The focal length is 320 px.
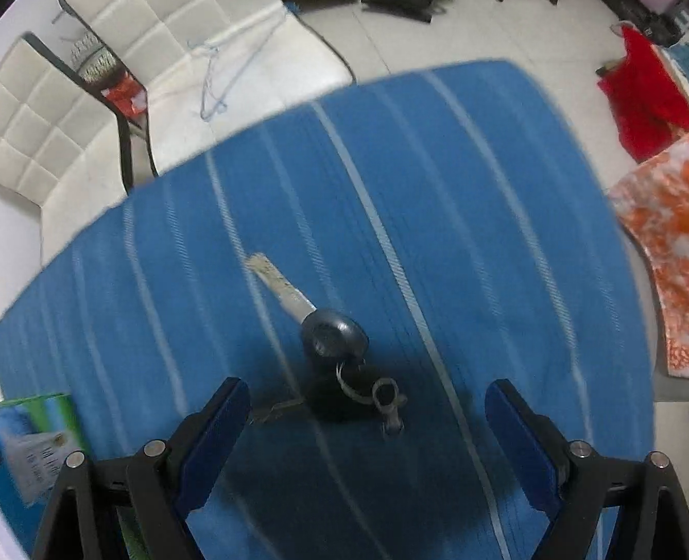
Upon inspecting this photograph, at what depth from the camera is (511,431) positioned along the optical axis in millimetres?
84

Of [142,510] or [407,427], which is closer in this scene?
[142,510]

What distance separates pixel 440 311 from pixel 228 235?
0.372 feet

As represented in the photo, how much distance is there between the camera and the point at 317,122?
0.516 feet

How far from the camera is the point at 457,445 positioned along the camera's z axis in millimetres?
132

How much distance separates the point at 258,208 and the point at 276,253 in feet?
0.087

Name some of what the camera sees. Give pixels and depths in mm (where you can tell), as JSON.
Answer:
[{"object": "blue striped cloth", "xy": [420, 202], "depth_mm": 146}, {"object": "red cloth", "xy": [642, 94]}]

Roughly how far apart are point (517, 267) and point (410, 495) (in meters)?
0.128

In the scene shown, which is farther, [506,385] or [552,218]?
[552,218]

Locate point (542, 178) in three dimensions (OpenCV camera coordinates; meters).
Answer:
(0.104, -0.056, 0.138)

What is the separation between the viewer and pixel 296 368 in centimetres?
14.7

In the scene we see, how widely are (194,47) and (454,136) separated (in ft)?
2.547

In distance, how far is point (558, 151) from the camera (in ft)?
0.452

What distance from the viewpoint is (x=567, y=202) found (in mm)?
135

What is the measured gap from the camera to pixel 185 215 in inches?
6.42

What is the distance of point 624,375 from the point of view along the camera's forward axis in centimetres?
12.0

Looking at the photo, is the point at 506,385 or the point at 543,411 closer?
the point at 506,385

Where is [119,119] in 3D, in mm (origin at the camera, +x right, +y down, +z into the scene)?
(-606, -431, 603)
